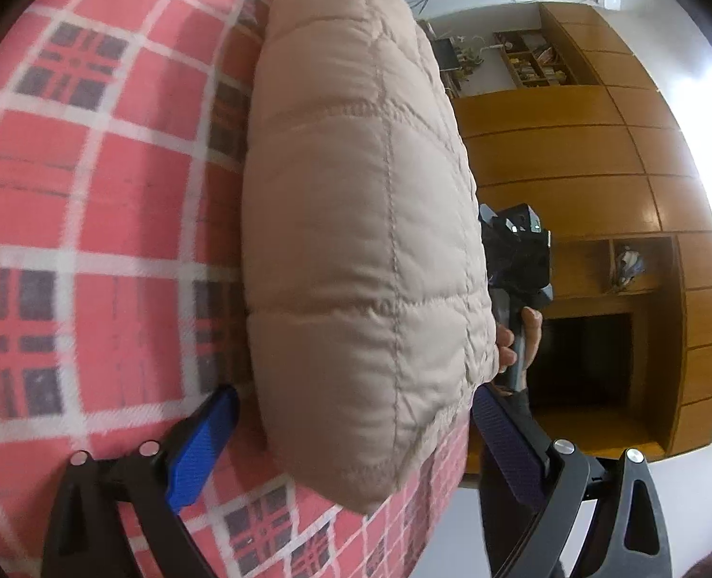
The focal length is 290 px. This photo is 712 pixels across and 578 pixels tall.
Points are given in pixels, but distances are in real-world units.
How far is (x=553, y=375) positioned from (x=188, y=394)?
9.327 feet

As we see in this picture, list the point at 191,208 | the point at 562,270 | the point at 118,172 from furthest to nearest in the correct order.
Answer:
the point at 562,270 → the point at 191,208 → the point at 118,172

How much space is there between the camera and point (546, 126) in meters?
1.477

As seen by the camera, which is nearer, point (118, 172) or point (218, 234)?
point (118, 172)

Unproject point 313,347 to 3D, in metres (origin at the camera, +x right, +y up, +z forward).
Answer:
(-0.014, -0.019, 0.092)

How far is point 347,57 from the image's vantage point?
90 millimetres

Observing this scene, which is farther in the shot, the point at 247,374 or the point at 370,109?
the point at 247,374

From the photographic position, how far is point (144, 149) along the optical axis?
0.285ft

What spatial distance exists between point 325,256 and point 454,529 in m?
1.734

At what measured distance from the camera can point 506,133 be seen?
5.343 ft

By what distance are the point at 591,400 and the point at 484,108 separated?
2.650 meters

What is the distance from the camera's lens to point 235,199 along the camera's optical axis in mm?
129

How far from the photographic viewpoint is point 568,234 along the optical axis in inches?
55.74

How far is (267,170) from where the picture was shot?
0.324ft

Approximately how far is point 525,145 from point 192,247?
6.955 feet

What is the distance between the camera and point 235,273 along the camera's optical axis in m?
0.129

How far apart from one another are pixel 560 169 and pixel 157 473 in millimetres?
2123

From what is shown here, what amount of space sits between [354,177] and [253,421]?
0.388ft

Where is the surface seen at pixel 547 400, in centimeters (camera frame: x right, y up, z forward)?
(176.0, -99.9, 211.9)

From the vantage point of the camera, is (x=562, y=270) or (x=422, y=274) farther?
(x=562, y=270)

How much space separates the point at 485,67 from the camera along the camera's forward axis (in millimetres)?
2207

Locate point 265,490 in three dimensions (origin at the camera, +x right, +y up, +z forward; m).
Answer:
(-0.048, -0.107, 0.124)

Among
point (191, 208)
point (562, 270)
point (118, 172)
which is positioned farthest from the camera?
point (562, 270)
